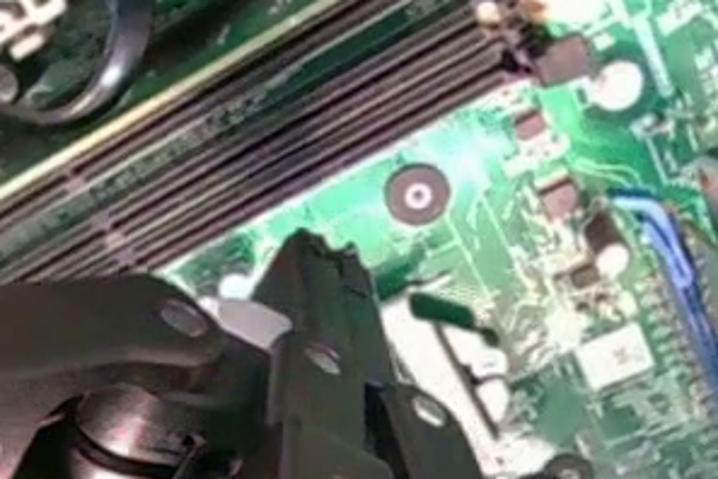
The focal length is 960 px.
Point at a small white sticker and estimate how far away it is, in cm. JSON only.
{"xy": [617, 356], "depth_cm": 19.4}
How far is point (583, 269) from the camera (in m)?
0.18
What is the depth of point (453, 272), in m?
0.19
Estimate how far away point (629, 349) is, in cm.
19.4
